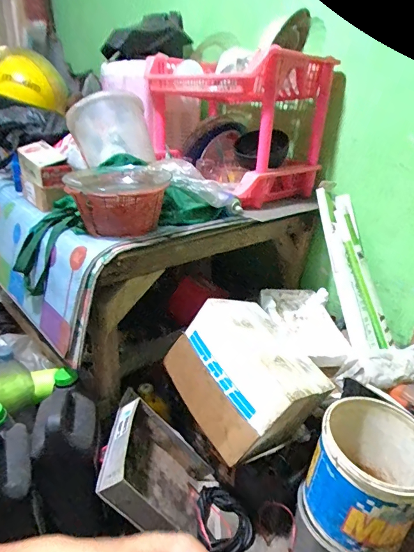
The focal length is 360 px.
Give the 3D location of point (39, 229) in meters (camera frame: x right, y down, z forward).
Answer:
(-0.364, -0.102, 0.791)

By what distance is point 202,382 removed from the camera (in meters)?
0.728

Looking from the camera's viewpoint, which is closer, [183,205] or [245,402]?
[245,402]

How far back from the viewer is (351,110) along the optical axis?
3.127 feet

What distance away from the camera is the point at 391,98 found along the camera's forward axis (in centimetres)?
88.6

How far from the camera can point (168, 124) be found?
1124 mm

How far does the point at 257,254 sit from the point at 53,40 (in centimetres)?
145.3

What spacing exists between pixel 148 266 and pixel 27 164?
388 millimetres

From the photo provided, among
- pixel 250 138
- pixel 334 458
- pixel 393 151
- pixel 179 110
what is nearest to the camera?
pixel 334 458

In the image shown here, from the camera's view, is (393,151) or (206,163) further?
(206,163)

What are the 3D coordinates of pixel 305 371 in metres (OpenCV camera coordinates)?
(0.199, 0.193, 0.735)

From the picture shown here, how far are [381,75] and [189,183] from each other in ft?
1.803

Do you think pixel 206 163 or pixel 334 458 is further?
pixel 206 163

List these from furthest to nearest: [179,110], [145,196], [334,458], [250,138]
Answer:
[179,110] > [250,138] > [145,196] > [334,458]

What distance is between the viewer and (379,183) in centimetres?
94.5

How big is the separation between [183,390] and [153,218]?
0.353 metres

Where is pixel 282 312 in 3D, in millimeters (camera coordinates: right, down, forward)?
(217, 104, 1043)

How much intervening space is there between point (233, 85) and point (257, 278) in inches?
20.43

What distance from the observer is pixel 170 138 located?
1159 mm

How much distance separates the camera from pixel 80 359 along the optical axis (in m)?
0.712

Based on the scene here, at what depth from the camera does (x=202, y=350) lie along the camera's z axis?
753mm

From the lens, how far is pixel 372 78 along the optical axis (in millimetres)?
894

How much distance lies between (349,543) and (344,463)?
0.158 m
